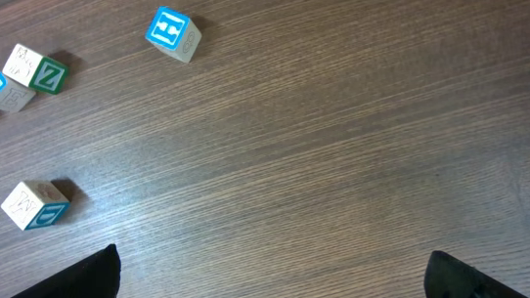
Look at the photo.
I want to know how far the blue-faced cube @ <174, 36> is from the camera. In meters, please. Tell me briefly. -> Maybe 0.259 m.
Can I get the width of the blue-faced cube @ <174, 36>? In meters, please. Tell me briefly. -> The blue-faced cube @ <174, 36>: about 0.040 m.
